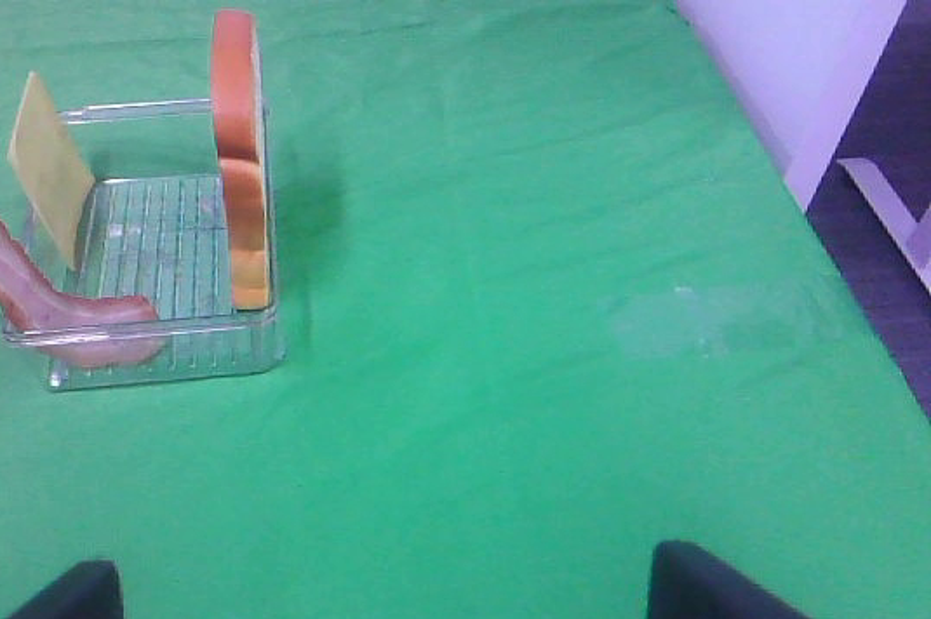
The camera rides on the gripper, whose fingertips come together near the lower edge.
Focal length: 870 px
Operator: How far laterally do the gripper fingers have to travel to be aligned with the green cloth at pixel (x=514, y=346)?
Robot: Right by 3.3 in
Operator: How far away along the pointing direction is the green cloth at pixel (x=514, y=346) from the gripper fingertips?
Robot: 13.5 in
